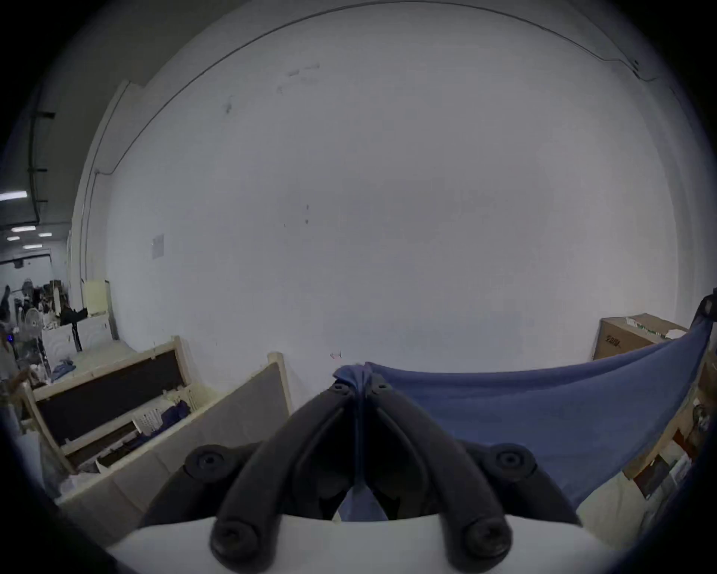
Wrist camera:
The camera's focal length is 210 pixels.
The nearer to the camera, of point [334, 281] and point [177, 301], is point [334, 281].
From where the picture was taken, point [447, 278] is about 698 mm away.
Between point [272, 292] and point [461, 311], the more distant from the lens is point [272, 292].
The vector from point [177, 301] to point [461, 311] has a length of 1507 mm.
